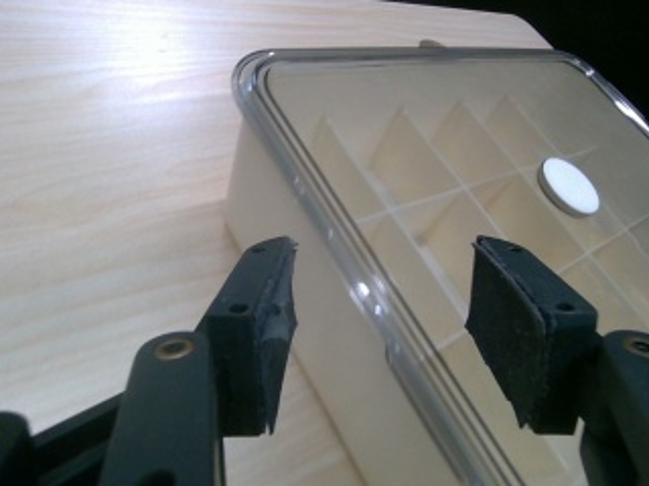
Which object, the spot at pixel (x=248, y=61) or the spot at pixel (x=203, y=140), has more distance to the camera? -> For the spot at pixel (x=248, y=61) versus the spot at pixel (x=203, y=140), the deeper object is the spot at pixel (x=203, y=140).
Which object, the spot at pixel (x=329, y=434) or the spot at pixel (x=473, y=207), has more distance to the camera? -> For the spot at pixel (x=329, y=434) versus the spot at pixel (x=473, y=207), the deeper object is the spot at pixel (x=473, y=207).
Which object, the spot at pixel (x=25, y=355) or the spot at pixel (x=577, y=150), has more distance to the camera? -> For the spot at pixel (x=25, y=355) versus the spot at pixel (x=577, y=150), the deeper object is the spot at pixel (x=577, y=150).
